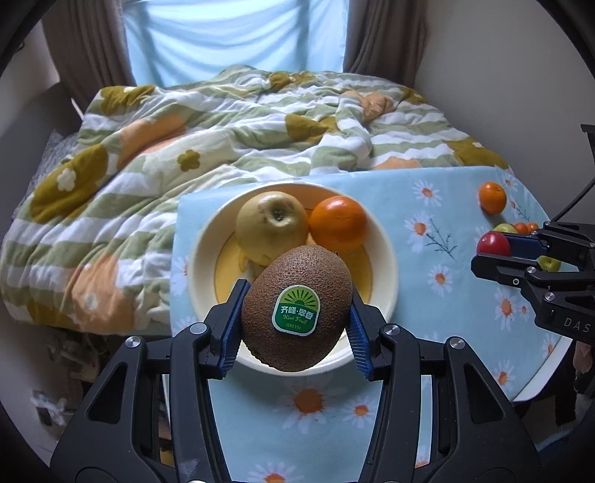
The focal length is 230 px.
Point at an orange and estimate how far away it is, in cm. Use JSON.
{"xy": [337, 222], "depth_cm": 20.6}
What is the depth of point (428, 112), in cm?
79.3
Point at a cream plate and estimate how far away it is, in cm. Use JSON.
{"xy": [387, 256], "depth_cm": 21.2}
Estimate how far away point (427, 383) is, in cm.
16.5
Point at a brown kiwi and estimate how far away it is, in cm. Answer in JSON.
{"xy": [296, 308], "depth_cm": 8.6}
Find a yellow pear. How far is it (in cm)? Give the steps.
Pixel: (272, 223)
Edges: (238, 244), (303, 207)
Apparent size = √((303 − 238)² + (244 − 207)²) = 75 px
Physical size ≈ 6.7 cm
Distance = focal length × physical size ÷ apparent size = 230 × 6.7 ÷ 75 = 20.5 cm
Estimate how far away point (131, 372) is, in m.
0.05
